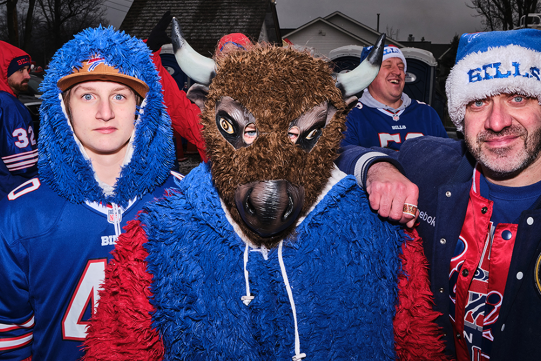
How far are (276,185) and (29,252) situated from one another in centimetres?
114

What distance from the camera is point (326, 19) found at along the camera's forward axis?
87.7ft

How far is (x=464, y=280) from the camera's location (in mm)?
1543

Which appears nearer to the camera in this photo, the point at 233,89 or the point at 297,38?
the point at 233,89

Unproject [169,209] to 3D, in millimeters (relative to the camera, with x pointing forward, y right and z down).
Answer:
(1386, -346, 99)

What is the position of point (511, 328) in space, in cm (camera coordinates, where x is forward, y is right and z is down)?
(143, 86, 53)

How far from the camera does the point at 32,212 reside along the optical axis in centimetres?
169

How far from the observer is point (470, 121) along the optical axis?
5.30 ft

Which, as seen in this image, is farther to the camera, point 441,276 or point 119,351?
point 441,276

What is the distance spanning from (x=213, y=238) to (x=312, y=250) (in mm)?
331

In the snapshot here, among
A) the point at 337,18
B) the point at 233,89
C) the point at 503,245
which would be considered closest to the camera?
the point at 233,89

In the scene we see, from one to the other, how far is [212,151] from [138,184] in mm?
641

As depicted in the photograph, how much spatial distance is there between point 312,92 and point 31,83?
1437 cm

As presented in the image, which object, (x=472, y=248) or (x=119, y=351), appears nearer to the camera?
(x=119, y=351)

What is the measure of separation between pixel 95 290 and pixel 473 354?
4.98ft

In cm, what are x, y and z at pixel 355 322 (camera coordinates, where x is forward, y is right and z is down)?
(132, 28, 46)

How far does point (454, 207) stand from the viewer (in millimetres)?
1628

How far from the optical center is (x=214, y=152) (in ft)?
4.35

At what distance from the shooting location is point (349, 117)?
385cm

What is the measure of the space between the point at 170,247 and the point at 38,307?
752 millimetres

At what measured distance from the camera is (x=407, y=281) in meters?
1.43

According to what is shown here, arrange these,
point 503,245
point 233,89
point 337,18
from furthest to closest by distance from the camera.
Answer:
point 337,18 → point 503,245 → point 233,89

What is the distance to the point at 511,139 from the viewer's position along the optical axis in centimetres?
150
